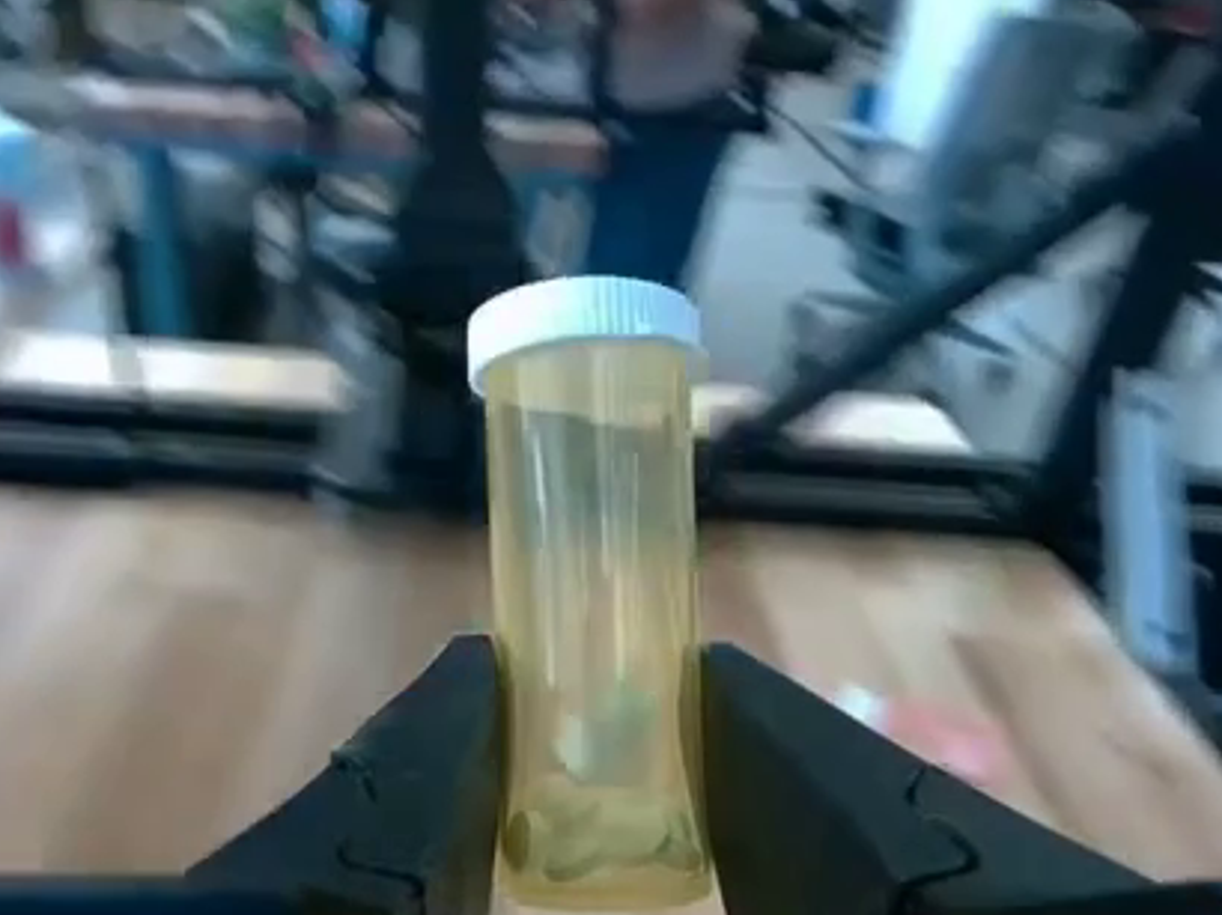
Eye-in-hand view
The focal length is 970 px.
The maximum extent of the yellow bottle is roughly 0.07 metres.
Side to side, the width of the yellow bottle is about 0.02 metres.
